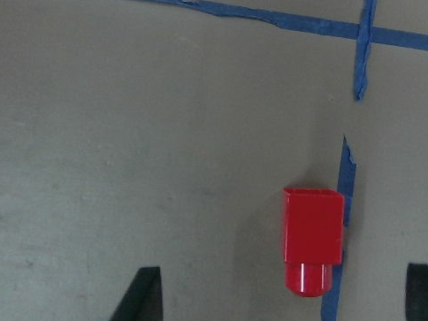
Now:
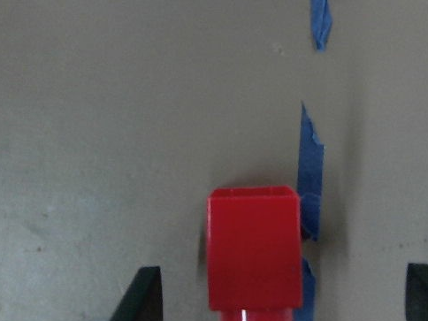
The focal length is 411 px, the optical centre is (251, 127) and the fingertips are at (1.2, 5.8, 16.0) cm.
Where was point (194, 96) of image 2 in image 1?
[273, 126]
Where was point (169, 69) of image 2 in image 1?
[257, 107]
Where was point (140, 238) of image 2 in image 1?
[231, 217]
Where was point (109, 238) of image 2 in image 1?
[211, 216]
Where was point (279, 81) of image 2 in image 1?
[330, 120]
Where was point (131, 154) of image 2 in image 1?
[228, 162]
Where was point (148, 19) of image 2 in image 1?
[245, 73]
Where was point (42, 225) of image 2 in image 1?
[167, 205]
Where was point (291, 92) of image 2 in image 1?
[337, 127]
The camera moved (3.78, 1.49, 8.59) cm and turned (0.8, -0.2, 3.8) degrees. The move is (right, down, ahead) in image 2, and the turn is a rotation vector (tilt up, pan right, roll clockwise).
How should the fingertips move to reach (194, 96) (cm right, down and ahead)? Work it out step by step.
Same point in image 1: (273, 126)
Lens distortion: small
Without the rotation = (273, 126) rotated by (-0.8, 0.2, -3.8) degrees = (275, 130)
Shift in x = 275 - 194 = 81 px
Pixels from centre = 275 - 251 = 24 px
Depth = (focal length * move right - pixels from centre * move ahead) / shift = (411 * 3.78 - 24 * 8.59) / 81 = (1553.58 - 206.16) / 81 = 1347.42 / 81 = 16.6 cm
Right of the camera = (x - centre x) * depth / focal length = (194 - 251) * 16.6 / 411 = -2.3 cm
Down from the camera = (y - centre y) * depth / focal length = (96 - 127) * 16.6 / 411 = -1.3 cm
From the fingertips = (right, down, depth) - fingertips = (-2.3, -1.3, 16.6) - (1.2, 5.8, 16.0) = (-3.5, -7.1, 0.6) cm
Between the fingers? no
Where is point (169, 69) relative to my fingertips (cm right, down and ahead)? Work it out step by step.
Same point in image 1: (257, 107)
Lens distortion: small
Without the rotation = (257, 107) rotated by (-0.8, 0.2, -3.8) degrees = (257, 112)
Shift in x = 257 - 169 = 88 px
Pixels from centre = 257 - 251 = 6 px
Depth = (focal length * move right - pixels from centre * move ahead) / shift = (411 * 3.78 - 6 * 8.59) / 88 = (1553.58 - 51.54) / 88 = 1502.04 / 88 = 17.1 cm
Right of the camera = (x - centre x) * depth / focal length = (169 - 251) * 17.1 / 411 = -3.4 cm
Down from the camera = (y - centre y) * depth / focal length = (69 - 127) * 17.1 / 411 = -2.4 cm
From the fingertips = (right, down, depth) - fingertips = (-3.4, -2.4, 17.1) - (1.2, 5.8, 16.0) = (-4.6, -8.2, 1.1) cm
Between the fingers? no
